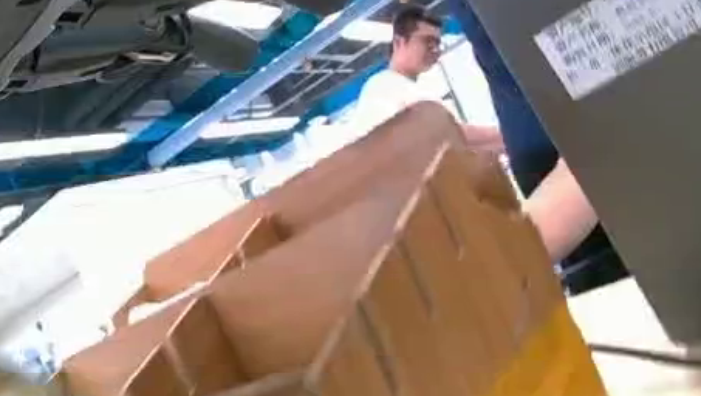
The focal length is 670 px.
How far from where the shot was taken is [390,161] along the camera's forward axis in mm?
248

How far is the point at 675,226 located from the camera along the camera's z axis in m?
0.27

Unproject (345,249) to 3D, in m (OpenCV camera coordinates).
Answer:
(-0.002, 0.017, 0.213)

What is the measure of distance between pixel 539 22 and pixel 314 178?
105mm

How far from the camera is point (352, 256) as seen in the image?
0.699 ft

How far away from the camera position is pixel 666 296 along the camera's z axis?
289mm

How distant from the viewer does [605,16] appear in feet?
0.81

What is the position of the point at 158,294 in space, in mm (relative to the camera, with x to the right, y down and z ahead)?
(-95, 48, 328)

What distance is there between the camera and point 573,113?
0.27 meters

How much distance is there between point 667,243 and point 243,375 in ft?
0.60

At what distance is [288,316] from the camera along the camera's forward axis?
227 mm

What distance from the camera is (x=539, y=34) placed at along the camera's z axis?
258 millimetres

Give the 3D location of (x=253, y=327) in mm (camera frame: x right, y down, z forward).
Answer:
(-35, 46, 234)

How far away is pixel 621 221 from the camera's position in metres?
0.28

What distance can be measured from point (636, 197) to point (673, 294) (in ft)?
0.17
